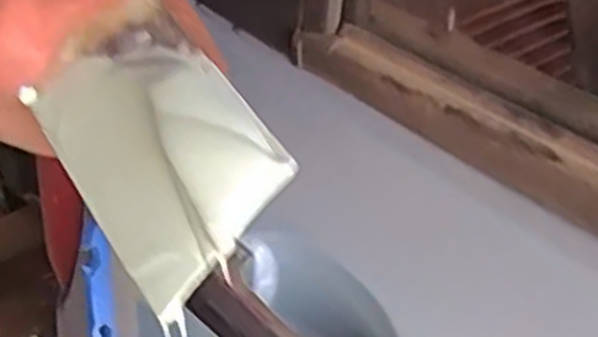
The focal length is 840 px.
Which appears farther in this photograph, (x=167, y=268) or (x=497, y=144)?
(x=497, y=144)

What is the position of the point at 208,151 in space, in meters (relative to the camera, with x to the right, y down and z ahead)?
(-0.029, -0.005, 0.271)

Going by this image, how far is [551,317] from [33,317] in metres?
1.723

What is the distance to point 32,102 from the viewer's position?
34.3cm

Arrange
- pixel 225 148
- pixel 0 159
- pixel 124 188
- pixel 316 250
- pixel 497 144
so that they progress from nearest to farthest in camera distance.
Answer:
pixel 225 148, pixel 124 188, pixel 497 144, pixel 316 250, pixel 0 159

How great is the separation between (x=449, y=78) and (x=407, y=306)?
0.337 feet

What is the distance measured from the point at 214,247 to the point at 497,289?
0.396 feet

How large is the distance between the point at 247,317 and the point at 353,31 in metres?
0.146

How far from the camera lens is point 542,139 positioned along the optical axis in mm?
332

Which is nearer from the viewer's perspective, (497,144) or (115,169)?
(115,169)

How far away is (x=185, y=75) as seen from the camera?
0.953 ft

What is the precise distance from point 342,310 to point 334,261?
2.4cm

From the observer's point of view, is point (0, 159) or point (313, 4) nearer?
point (313, 4)

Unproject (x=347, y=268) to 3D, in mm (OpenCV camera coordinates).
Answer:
(21, 44, 368)

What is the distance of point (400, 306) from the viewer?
1.148ft

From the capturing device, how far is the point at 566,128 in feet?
1.090

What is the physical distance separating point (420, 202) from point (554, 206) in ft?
0.189

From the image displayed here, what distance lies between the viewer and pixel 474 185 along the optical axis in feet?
1.130

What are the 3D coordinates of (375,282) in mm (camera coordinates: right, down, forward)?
(33, 49, 359)

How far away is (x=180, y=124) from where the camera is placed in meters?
0.281

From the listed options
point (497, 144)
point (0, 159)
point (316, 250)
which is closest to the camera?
point (497, 144)

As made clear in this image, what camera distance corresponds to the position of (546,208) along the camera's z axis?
325 millimetres

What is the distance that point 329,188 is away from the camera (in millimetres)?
381
